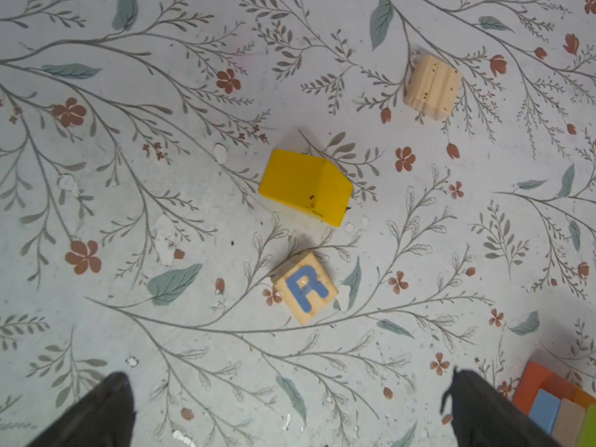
letter cube pixel: x=305, y=286
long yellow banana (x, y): Long yellow banana not visible
pixel of the plain wooden block: x=431, y=90
